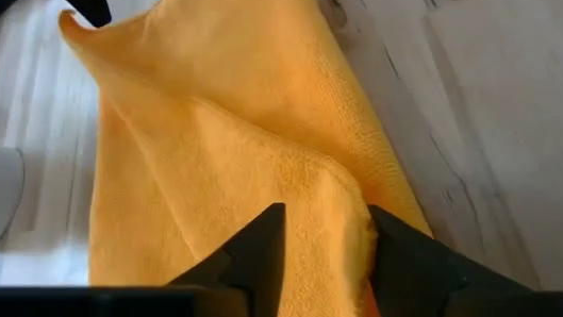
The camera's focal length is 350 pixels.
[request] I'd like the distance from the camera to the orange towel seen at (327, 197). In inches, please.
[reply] 5.2 inches
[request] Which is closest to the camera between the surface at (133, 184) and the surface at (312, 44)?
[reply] the surface at (312, 44)
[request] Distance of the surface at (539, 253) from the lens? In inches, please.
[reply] 4.2 inches
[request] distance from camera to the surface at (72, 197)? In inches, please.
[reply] 10.5 inches
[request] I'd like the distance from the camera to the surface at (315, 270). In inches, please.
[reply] 5.2 inches
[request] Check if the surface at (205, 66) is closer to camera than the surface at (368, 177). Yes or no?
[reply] no
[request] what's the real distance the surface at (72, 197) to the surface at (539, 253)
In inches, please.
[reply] 11.4 inches
